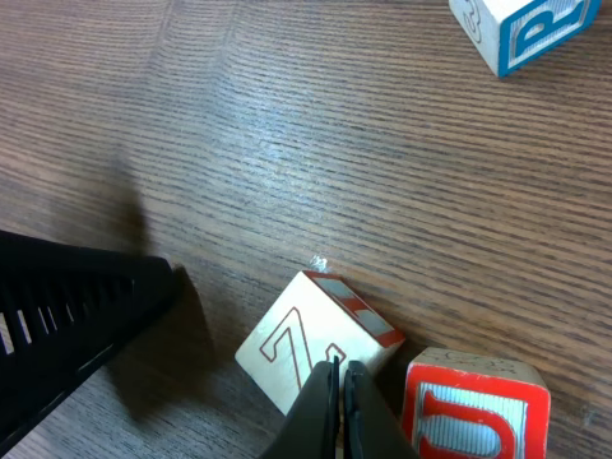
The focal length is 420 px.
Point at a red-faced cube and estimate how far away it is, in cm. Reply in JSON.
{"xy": [476, 397], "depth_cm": 8.7}
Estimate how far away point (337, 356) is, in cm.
9.8
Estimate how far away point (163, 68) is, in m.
0.173
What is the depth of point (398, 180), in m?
0.131
